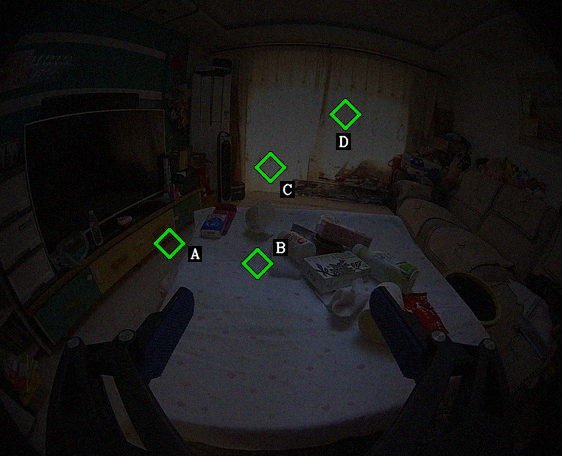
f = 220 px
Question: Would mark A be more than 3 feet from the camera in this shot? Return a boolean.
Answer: true

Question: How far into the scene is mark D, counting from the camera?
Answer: It's 8.3 feet away.

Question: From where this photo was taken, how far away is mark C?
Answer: I'd say 9.9 feet.

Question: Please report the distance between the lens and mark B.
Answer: It's about 1.5 feet away.

